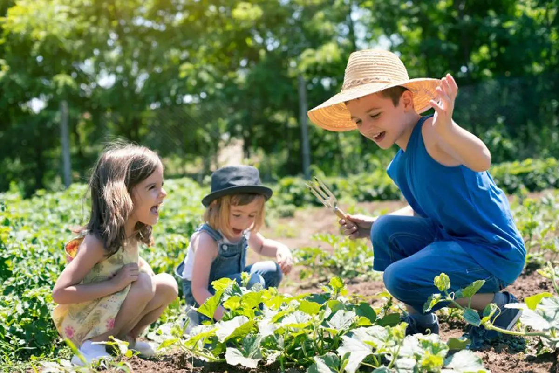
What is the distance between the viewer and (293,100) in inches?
485

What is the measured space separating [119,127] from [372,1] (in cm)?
600

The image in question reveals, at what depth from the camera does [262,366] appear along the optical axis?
2381 millimetres

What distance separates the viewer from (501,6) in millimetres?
14719

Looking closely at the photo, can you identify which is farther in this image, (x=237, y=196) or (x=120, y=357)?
(x=237, y=196)

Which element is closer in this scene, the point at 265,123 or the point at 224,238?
the point at 224,238

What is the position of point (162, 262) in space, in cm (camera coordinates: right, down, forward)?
(-71, 46, 391)

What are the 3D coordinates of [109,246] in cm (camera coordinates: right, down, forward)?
(-74, 26, 279)

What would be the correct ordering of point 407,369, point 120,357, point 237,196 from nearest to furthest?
1. point 407,369
2. point 120,357
3. point 237,196

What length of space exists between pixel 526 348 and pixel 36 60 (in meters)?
13.0

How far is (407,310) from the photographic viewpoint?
2988mm

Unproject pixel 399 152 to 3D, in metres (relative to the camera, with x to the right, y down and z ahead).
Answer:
(0.57, -0.16, 3.06)

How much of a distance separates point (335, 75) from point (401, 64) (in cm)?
997

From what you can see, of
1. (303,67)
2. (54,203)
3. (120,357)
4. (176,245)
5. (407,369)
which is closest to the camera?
(407,369)

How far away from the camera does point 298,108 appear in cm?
1245

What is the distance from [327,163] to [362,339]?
10.2 m

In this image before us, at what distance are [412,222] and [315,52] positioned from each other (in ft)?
32.3

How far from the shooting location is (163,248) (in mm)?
4238

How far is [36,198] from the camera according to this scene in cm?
734

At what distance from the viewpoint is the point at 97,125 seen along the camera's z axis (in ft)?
42.9

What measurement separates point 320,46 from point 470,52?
12.7 ft

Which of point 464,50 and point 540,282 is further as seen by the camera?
point 464,50

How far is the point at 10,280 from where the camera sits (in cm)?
314
